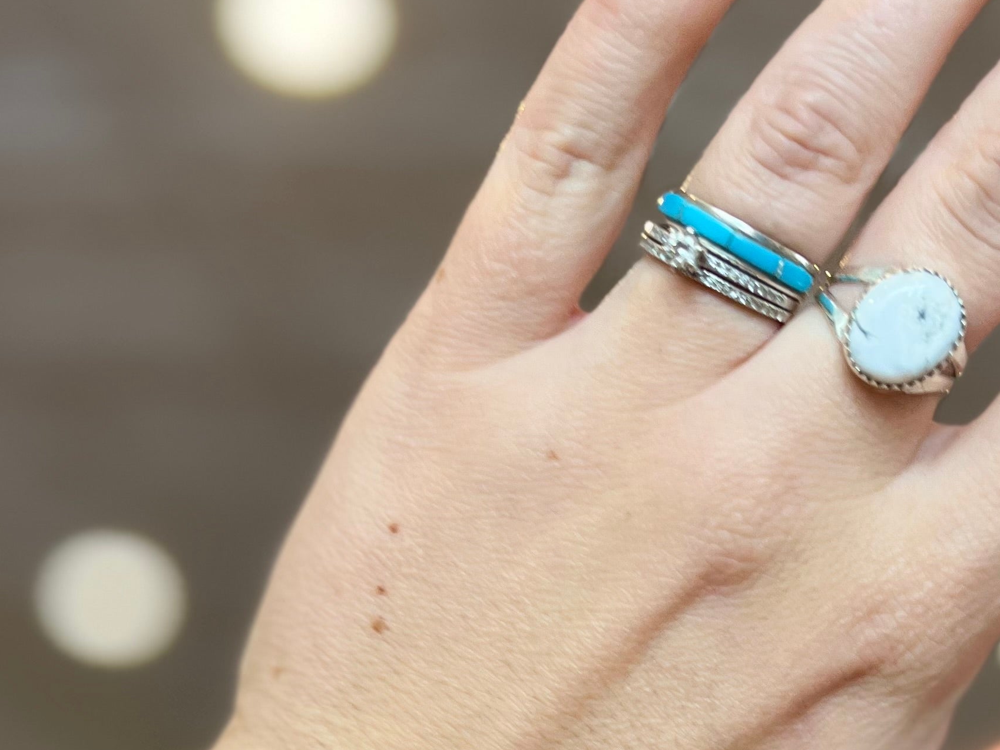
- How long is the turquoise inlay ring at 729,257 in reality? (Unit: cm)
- 1.9 centimeters.
